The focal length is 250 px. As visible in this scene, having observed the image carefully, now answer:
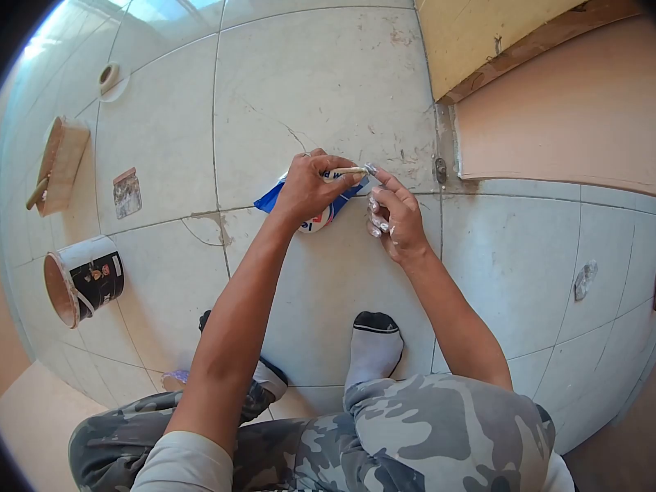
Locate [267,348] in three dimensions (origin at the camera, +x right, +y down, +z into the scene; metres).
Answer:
(-0.133, 0.217, 0.499)

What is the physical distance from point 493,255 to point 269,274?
414 mm

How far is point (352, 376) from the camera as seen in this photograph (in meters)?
0.445

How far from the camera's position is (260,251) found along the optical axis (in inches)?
12.84

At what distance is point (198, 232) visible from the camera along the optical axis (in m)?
0.448

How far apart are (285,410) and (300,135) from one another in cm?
61.9

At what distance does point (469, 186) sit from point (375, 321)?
12.08 inches

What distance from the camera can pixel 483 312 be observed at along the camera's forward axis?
0.452 metres

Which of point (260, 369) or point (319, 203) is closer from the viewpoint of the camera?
point (319, 203)

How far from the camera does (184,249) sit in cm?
45.9

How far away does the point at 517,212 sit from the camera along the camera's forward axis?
0.399 m

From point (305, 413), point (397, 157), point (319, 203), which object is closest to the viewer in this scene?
point (319, 203)

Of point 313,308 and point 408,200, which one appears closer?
point 408,200

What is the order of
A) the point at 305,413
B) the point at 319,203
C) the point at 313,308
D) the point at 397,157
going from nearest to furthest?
the point at 319,203 → the point at 397,157 → the point at 313,308 → the point at 305,413

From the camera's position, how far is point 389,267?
17.18 inches

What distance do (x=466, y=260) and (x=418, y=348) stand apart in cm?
20.7

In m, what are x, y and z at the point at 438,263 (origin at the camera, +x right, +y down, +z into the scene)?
(0.157, 0.024, 0.335)

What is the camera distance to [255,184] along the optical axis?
0.426 m

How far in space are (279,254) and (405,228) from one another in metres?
0.174

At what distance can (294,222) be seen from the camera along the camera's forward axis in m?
0.345

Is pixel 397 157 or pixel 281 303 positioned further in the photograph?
pixel 281 303

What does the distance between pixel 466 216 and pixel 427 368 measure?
33.9 centimetres

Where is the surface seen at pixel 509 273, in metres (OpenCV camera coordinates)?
(0.379, 0.052, 0.429)
